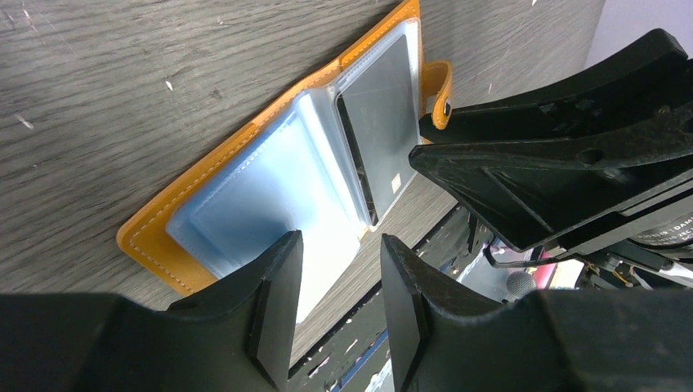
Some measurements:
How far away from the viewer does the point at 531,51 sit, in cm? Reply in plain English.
The estimated depth of the point at 531,51 from the camera is 32.6 centimeters.

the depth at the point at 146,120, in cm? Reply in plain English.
Measured from the camera, the point at 146,120 is 10.1 centimeters away.

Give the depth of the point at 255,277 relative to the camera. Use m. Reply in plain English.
The depth of the point at 255,277 is 0.093 meters.

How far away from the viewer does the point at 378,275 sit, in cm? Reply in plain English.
Relative to the camera, the point at 378,275 sits at a depth of 25.2 centimeters.

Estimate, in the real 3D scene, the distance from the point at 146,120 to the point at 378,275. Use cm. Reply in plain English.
The distance from the point at 146,120 to the point at 378,275 is 18.8 centimeters.

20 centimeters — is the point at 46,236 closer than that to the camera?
yes

